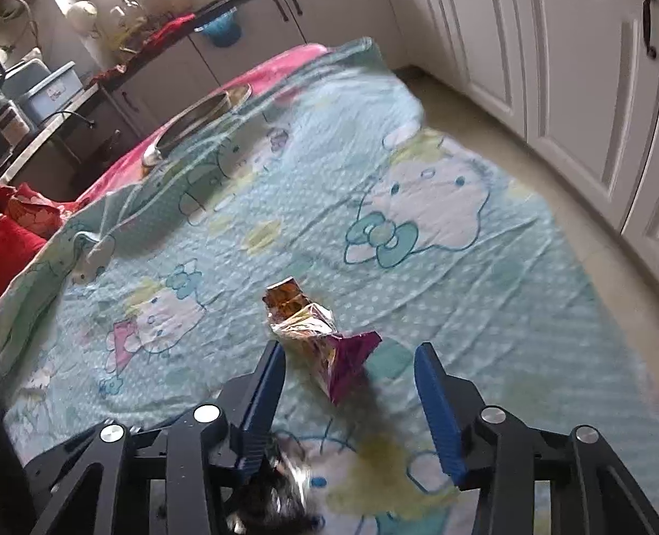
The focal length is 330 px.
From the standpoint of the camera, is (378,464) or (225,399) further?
(378,464)

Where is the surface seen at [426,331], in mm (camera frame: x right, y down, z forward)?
(45, 30, 148)

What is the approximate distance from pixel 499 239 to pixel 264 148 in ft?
0.76

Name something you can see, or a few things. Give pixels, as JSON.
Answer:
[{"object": "steel bowl", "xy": [202, 120]}]

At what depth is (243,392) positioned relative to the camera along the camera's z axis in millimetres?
94

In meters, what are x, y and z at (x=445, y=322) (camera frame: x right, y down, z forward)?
(0.054, 0.025, 0.146)

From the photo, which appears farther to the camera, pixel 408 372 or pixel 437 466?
pixel 408 372

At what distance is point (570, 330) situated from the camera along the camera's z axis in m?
0.12

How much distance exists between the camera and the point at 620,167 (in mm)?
454

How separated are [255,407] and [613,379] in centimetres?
14.3

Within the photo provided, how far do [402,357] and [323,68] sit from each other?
35.9 centimetres

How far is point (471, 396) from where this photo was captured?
8.3 centimetres

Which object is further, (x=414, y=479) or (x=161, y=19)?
(x=161, y=19)

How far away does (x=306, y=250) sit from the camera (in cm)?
20.5

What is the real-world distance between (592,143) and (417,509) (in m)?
0.77

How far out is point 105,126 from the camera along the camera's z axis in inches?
45.63

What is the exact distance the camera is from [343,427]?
138mm

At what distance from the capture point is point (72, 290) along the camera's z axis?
314mm
